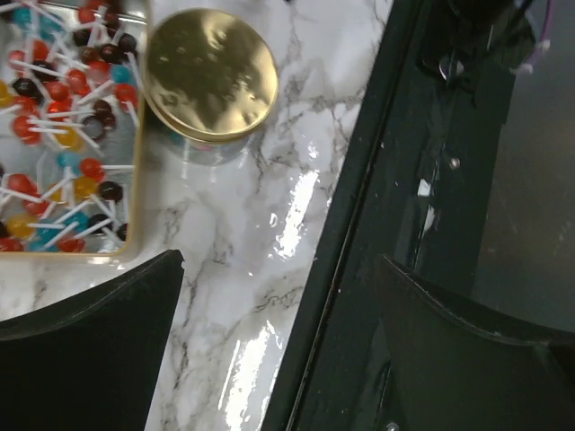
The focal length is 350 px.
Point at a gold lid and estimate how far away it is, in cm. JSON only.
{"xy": [212, 83], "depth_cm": 21.5}
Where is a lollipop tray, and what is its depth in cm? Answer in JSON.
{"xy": [73, 103], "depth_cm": 24.7}
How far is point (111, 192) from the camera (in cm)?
23.9
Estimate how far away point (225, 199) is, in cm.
27.1
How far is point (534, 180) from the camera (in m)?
0.359
